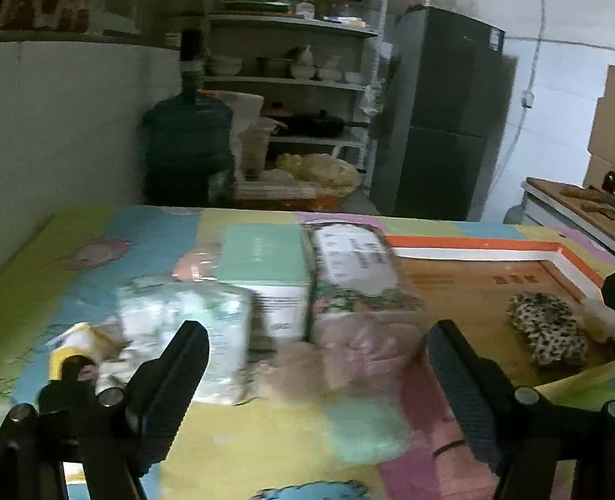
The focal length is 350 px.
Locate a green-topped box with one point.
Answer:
(267, 261)

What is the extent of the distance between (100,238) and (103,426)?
395mm

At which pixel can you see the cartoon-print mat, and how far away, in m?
(267, 477), 0.175 m

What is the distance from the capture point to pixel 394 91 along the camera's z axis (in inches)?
78.32

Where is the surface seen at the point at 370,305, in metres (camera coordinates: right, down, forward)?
(0.043, 0.039, 0.237)

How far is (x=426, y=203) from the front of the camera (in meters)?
2.123

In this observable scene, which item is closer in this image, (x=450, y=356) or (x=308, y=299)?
(x=450, y=356)

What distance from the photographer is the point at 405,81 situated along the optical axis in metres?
1.822

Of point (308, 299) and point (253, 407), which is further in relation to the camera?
point (308, 299)

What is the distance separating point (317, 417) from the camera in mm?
218

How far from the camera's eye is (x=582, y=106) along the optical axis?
127.6 centimetres

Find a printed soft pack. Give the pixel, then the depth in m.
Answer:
(353, 261), 0.283 m

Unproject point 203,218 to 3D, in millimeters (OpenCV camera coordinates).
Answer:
(-141, -42, 459)

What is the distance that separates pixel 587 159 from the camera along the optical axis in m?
1.309

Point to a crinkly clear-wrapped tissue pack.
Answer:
[186, 313]

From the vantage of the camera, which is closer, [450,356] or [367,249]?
[450,356]

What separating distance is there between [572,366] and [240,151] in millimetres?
1333

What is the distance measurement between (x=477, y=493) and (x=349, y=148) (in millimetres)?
2114

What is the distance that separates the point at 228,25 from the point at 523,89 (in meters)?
1.857

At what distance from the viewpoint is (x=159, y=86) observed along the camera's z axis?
0.997m

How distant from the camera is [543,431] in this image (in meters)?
0.056
